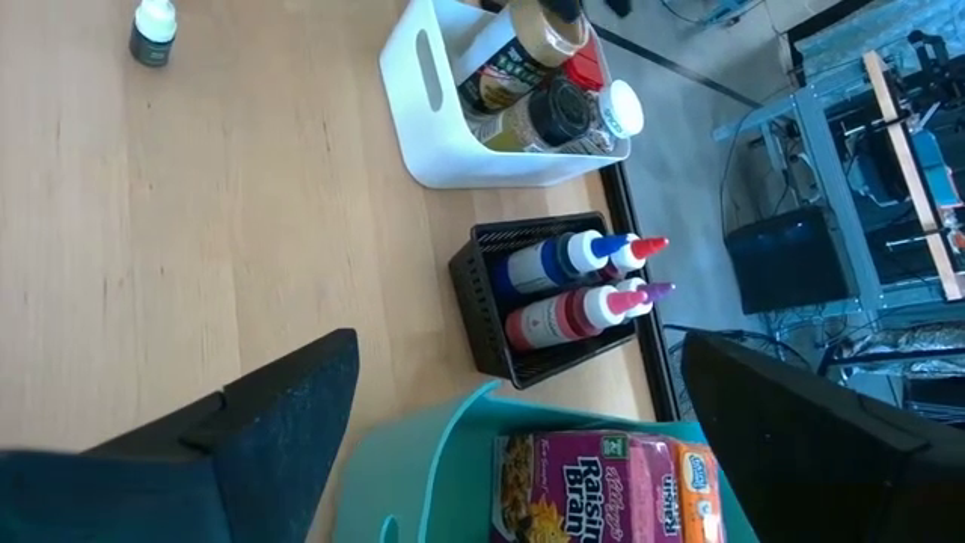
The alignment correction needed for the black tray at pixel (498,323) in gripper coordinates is 0.1 cm right and 9.3 cm down.
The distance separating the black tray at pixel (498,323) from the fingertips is 21.8 cm.
